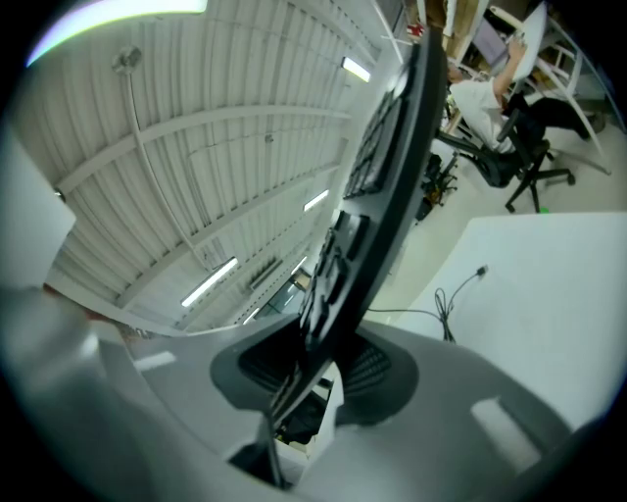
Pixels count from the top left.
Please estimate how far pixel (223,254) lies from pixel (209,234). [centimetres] Close to 92.9 centimetres.
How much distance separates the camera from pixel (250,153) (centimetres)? 192.5 centimetres.
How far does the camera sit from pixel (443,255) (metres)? Depth: 1.553 metres.
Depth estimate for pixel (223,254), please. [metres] I'd estimate 2.772 metres.
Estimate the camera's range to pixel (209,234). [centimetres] Roughly 195.8 centimetres from the viewpoint.
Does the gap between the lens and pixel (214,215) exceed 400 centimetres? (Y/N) N
